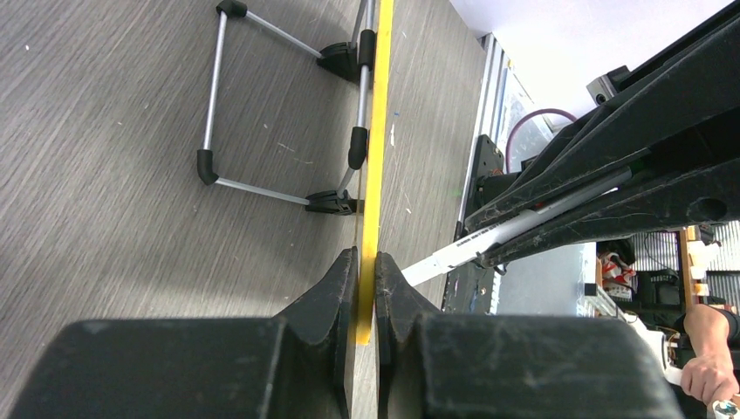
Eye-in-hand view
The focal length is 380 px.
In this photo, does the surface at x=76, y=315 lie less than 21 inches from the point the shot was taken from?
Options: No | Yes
Yes
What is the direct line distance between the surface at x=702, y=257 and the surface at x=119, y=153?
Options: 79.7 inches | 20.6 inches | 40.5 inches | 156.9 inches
156.9 inches
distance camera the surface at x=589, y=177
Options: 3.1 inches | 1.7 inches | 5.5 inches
5.5 inches
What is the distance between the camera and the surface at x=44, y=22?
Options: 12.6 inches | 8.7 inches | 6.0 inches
8.7 inches
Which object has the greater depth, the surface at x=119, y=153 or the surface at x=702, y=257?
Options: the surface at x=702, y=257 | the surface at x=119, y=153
the surface at x=702, y=257
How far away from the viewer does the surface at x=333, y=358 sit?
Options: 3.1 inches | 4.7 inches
3.1 inches
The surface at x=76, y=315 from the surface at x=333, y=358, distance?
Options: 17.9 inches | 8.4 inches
8.4 inches
